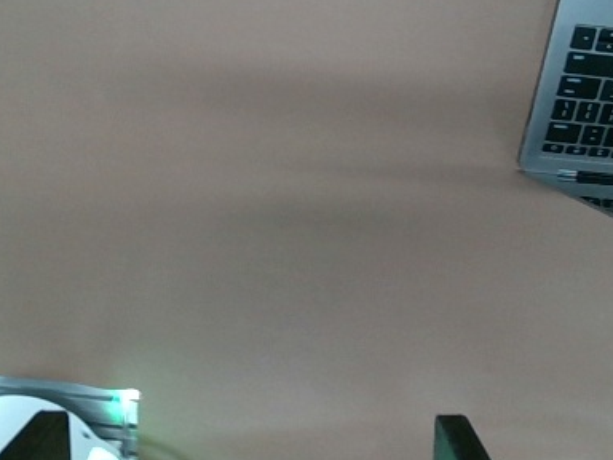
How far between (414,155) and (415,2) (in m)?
0.121

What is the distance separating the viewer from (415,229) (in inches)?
21.03

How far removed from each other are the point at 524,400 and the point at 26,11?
0.566 m

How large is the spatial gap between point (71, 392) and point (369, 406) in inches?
11.76

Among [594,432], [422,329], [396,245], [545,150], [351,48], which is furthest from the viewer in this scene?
[594,432]

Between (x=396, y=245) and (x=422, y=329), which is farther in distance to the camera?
(x=422, y=329)

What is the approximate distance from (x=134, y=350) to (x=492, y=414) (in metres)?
0.359

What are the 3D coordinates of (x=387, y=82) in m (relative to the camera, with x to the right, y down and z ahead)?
(0.062, -0.115, 0.474)

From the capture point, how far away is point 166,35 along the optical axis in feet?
1.503

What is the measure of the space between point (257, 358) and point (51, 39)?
33.7cm

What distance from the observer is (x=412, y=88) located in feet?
1.564

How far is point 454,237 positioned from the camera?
1.766 feet

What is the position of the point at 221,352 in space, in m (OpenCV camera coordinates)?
(-0.082, 0.116, 0.598)

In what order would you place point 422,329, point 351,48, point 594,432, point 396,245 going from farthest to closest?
point 594,432 > point 422,329 > point 396,245 > point 351,48

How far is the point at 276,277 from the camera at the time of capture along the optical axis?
21.96 inches

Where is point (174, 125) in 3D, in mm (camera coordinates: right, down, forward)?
(-106, -84, 491)

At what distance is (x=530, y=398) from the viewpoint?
0.622 metres

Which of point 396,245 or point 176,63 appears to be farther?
point 396,245

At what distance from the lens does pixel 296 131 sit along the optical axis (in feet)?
1.620

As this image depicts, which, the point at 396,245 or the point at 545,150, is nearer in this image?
the point at 545,150

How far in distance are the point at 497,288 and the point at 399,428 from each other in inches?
7.27

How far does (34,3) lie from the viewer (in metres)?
0.447

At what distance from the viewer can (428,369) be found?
60.5cm
